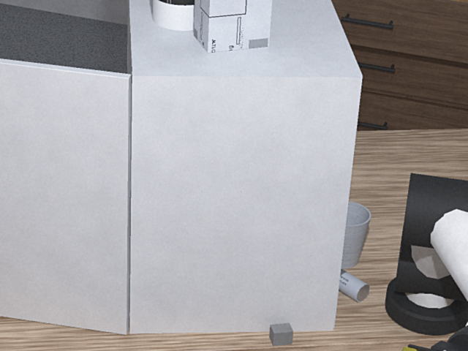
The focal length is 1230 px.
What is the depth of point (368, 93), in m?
3.206
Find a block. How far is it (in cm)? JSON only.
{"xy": [281, 334], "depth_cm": 189.9}
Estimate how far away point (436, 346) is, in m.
1.530
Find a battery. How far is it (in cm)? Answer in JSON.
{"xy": [353, 287], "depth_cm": 200.8}
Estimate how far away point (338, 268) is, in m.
1.890
